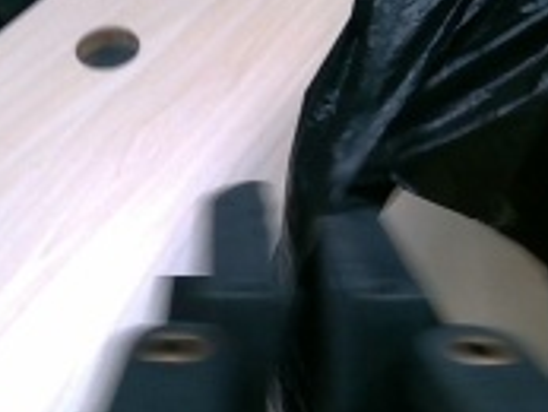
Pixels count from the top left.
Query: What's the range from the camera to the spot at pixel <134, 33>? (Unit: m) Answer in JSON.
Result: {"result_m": 0.533}
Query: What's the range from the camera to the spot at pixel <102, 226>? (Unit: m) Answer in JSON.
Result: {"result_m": 0.423}
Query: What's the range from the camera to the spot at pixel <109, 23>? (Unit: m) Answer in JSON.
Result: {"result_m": 0.539}
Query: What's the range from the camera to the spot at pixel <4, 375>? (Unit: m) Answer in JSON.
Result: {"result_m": 0.362}
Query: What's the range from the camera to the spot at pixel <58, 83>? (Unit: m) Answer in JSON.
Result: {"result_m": 0.497}
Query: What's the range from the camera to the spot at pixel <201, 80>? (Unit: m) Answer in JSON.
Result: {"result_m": 0.504}
